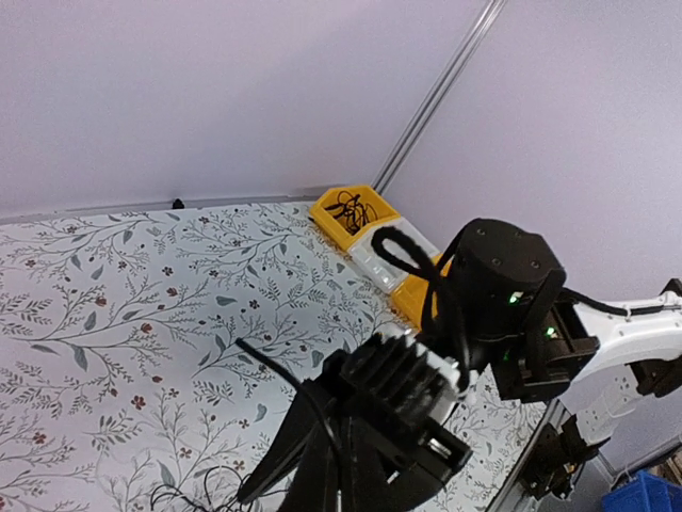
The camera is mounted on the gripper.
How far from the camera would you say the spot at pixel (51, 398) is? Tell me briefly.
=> About 11.5 in from the camera.
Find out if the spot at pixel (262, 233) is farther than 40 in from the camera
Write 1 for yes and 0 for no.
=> 0
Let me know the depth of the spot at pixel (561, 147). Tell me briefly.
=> Maybe 26.4 in.
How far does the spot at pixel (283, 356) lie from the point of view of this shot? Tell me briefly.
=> Its depth is about 19.7 in.
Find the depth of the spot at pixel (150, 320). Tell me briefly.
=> Close to 17.1 in.
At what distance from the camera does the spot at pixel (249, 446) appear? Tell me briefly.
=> Its depth is about 14.9 in.
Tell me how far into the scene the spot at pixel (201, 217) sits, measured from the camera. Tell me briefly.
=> The depth is 24.6 in.
